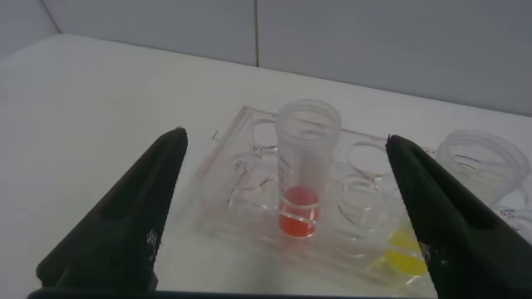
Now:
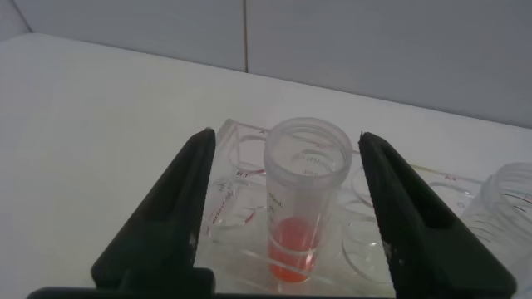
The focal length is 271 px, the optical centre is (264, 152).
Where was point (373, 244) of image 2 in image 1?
[368, 209]
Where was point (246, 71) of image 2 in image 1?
[257, 65]
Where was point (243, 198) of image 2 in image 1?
[257, 172]
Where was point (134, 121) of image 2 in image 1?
[158, 110]
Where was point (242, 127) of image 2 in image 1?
[256, 112]
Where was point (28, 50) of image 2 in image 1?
[59, 49]
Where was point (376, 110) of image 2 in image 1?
[375, 98]
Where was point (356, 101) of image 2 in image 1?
[356, 90]
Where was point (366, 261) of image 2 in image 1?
[362, 220]
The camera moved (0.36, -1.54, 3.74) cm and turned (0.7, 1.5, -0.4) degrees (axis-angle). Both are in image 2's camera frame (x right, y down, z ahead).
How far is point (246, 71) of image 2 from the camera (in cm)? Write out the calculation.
Match in image 1: (257, 65)
Lens distortion: small
With the camera's turn undone = (257, 65) rotated by (-0.7, -1.5, 0.4) degrees = (251, 68)
Parallax in x = 251 - 246 = 5 px, too small to triangulate
Depth by eye: about 36.7 cm
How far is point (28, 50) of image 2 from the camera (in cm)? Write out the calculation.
Match in image 1: (59, 49)
Lens distortion: small
With the camera's turn undone = (59, 49) rotated by (-0.7, -1.5, 0.4) degrees = (49, 49)
Parallax in x = 49 - 28 = 21 px
Pixels from centre = 49 - 264 = -215 px
Depth = (focal length * move right - pixels from centre * move ahead) / parallax = (271 * 0.36 - (-215) * 3.74) / 21 = (97.56 - (-804.1)) / 21 = 901.66 / 21 = 42.9 cm
